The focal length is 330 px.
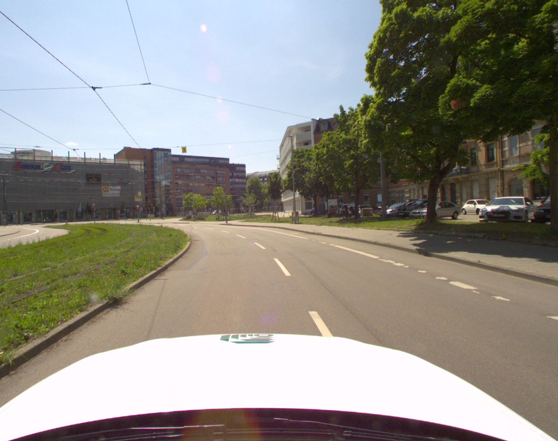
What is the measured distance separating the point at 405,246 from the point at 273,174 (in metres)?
28.5

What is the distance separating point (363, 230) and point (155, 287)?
1648cm

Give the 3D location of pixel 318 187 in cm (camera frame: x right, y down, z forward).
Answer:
(473, -422, 4231)

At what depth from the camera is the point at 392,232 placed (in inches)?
717

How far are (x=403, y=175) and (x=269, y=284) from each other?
1464cm

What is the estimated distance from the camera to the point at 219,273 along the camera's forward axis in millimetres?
7999

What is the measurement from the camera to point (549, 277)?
7.32 metres

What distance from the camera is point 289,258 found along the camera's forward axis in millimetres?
10754

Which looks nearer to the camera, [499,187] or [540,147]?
[540,147]

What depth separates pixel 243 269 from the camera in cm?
864

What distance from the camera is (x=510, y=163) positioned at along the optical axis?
34.5 metres

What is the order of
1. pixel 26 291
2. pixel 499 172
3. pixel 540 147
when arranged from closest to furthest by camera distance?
pixel 26 291 → pixel 540 147 → pixel 499 172

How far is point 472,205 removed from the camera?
3467 centimetres

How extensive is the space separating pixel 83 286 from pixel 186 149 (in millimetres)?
16552

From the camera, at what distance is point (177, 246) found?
13119 millimetres

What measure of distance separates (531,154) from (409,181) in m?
20.5

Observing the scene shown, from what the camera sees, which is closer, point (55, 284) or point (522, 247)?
point (55, 284)

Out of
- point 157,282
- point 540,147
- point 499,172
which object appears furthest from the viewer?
point 499,172

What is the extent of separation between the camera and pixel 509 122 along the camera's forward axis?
11.7 meters

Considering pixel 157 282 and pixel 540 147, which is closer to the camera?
pixel 157 282

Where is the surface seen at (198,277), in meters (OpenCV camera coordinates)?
(-1.94, 1.33, 7.56)

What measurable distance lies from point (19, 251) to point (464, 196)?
145 feet

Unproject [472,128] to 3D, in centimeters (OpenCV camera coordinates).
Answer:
(808, -389, 1477)
